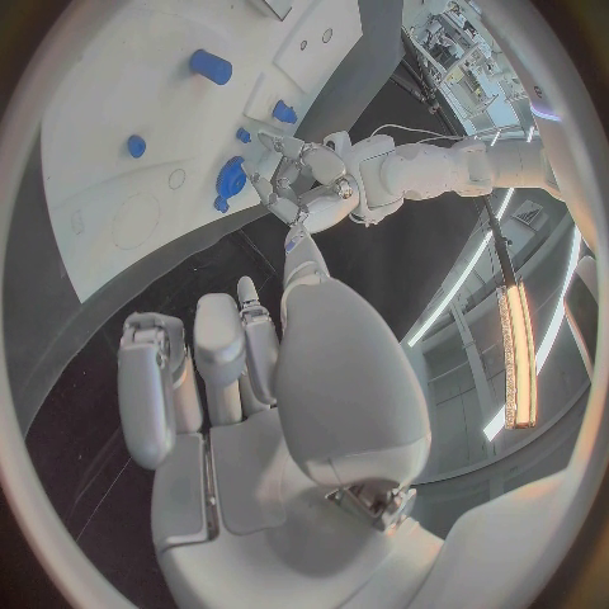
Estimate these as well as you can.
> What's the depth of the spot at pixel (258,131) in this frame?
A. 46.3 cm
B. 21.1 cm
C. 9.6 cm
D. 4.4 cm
B
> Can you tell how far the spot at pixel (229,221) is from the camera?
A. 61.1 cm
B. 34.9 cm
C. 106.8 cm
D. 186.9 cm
B
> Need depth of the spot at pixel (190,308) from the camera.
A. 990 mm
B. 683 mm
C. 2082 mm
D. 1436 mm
B
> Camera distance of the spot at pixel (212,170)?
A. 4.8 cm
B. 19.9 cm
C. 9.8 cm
B
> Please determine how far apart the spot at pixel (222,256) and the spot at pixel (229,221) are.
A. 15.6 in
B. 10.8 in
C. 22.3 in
C
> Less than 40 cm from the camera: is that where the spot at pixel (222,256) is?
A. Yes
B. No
B
